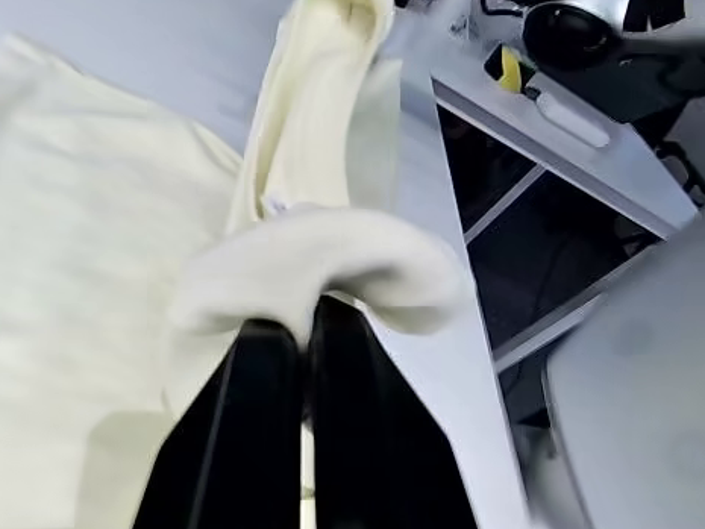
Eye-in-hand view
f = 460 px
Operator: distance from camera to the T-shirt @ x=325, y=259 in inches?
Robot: Approximately 3.4 inches.
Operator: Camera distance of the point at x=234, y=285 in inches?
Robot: Approximately 3.6 inches.
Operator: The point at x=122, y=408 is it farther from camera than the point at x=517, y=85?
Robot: No.
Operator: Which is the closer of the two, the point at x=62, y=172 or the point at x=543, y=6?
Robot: The point at x=62, y=172.
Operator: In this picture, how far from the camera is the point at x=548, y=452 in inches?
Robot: Approximately 11.0 inches.
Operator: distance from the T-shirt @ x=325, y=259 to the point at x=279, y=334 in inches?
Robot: Approximately 0.7 inches.
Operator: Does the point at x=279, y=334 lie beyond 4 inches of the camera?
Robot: No.
